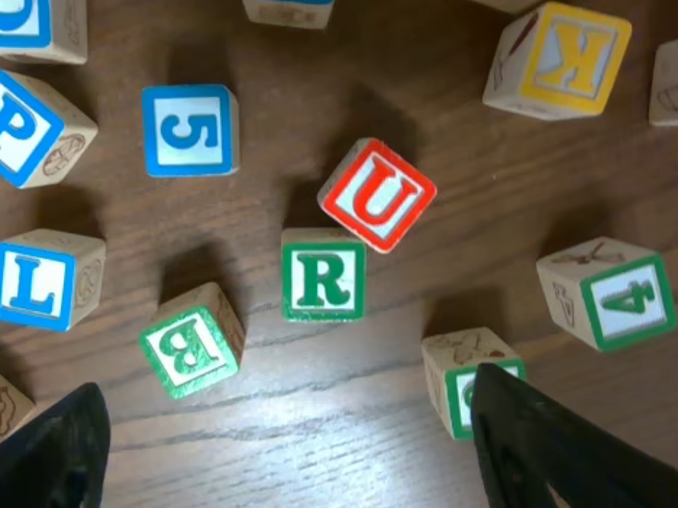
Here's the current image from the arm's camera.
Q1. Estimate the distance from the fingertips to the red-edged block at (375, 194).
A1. 0.093 m

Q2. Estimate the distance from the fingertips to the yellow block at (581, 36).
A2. 0.154 m

